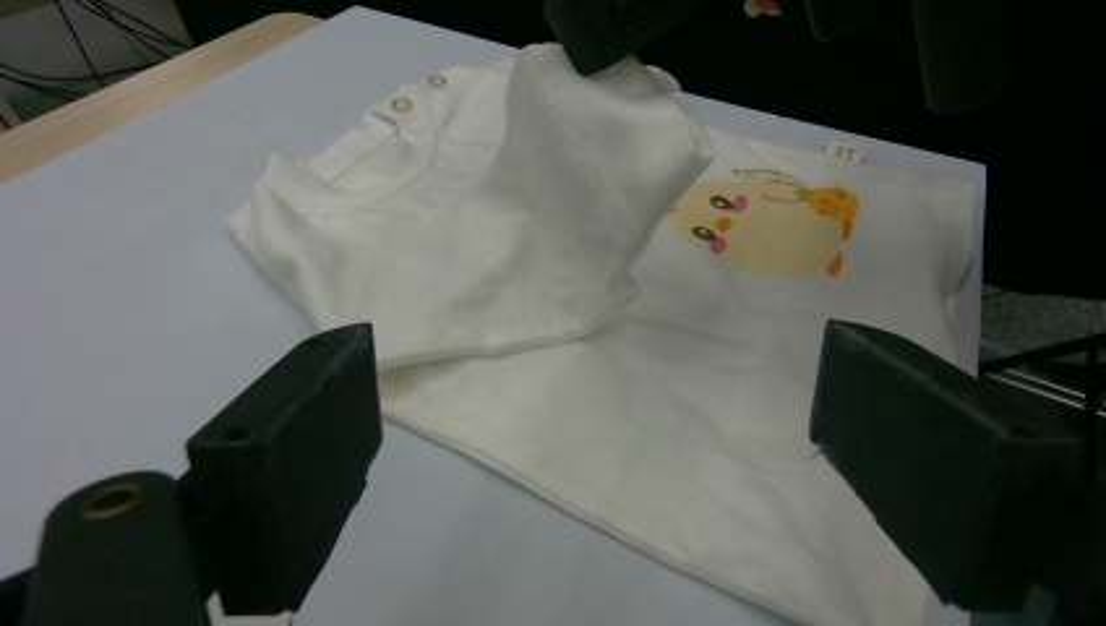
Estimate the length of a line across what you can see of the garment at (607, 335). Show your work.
Actual span ≈ 14.0 cm
Edges: (548, 499), (689, 114)
Span in the image = sqrt((689 - 548)^2 + (499 - 114)^2) = 410 px
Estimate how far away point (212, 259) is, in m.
0.285
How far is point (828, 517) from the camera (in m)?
0.201
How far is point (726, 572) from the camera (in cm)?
18.7
